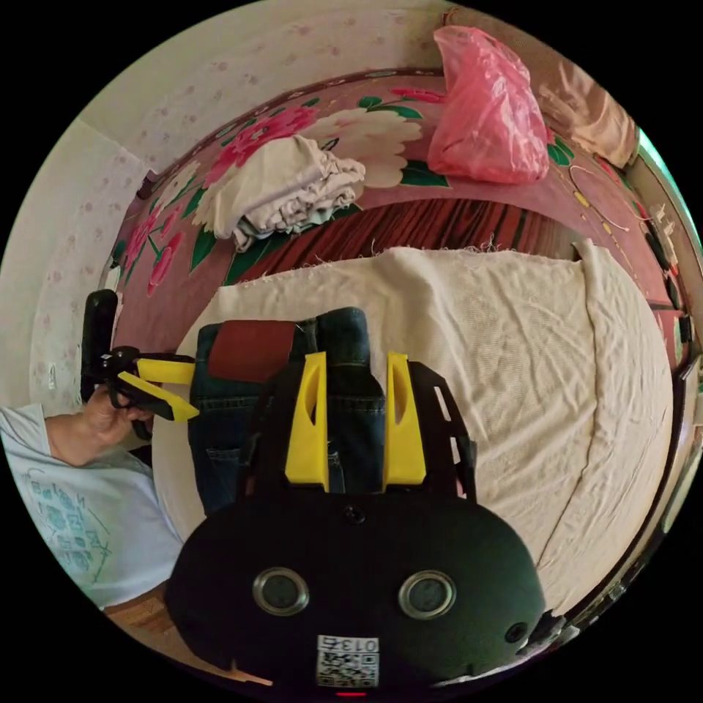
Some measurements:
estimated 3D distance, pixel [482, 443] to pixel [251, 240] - 18.4 in
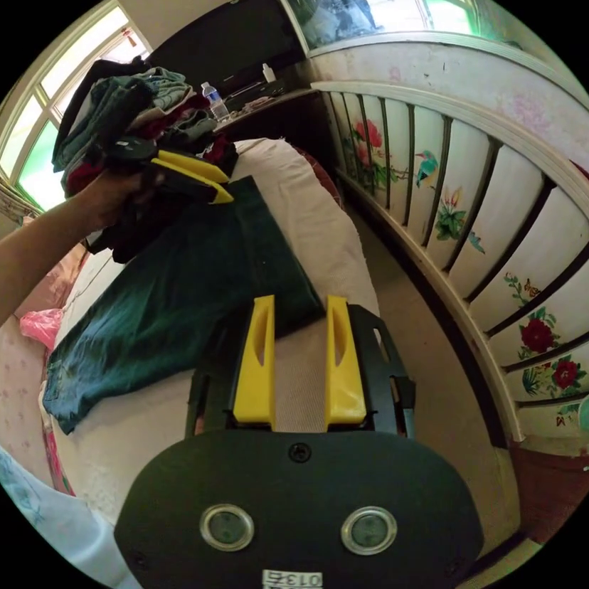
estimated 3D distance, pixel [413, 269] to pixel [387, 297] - 8.6 in
